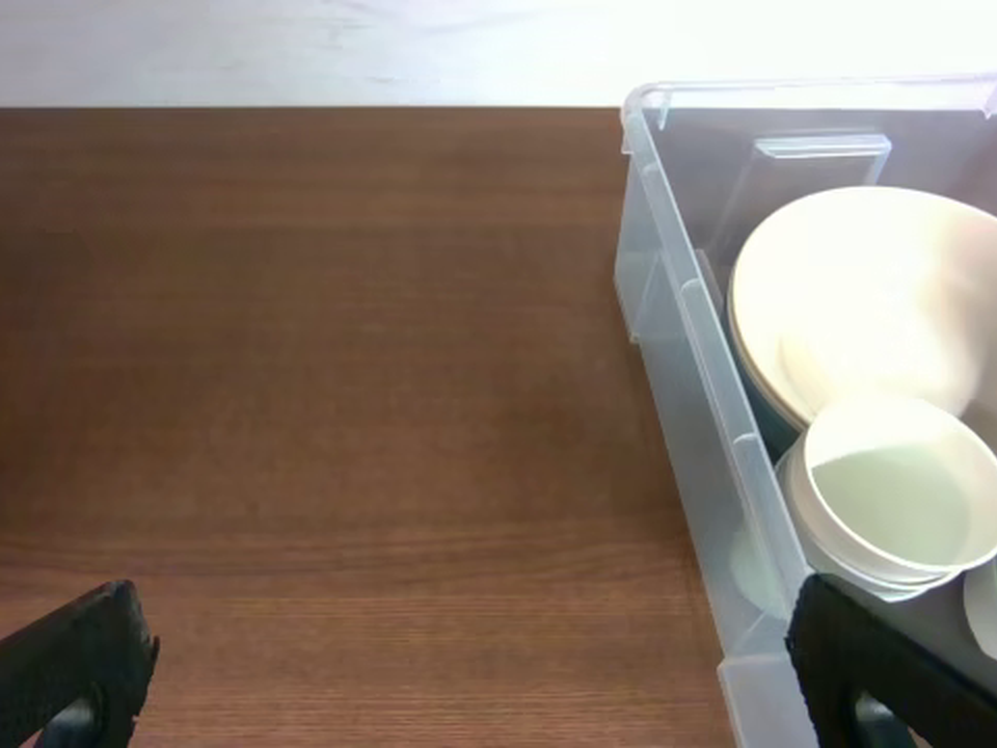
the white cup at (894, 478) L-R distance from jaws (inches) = 6.7 right
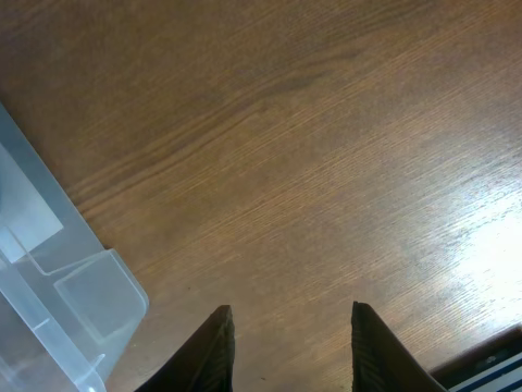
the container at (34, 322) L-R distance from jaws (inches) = 6.1 left
